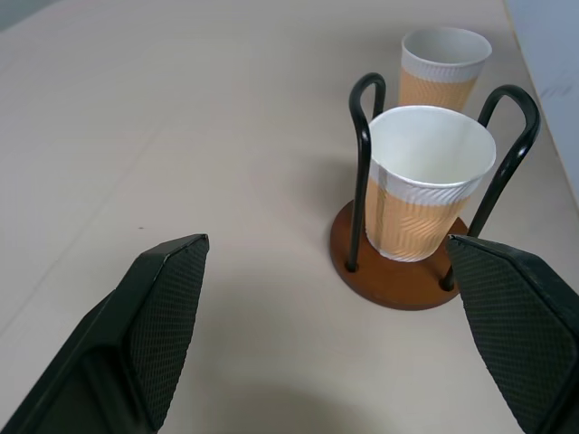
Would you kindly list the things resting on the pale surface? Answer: There are two white and tan cups and a holder with a round brown base and black loops.
How far away from the viewer does the holder @ (390,281) sit? Answer: 24cm.
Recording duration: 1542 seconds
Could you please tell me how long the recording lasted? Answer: The recording lasted 1542 seconds.
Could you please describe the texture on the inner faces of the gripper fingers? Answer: Fine, closely spaced ridges
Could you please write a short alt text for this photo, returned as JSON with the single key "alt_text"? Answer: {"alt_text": "Two white and tan cups on a pale surface, one in a holder with a round brown base and black loops, seen between dark gripper fingers."}
Could you check which is nearer to the camera, pixel (278,153) or pixel (106,230)? Answer: Pixel (106,230).
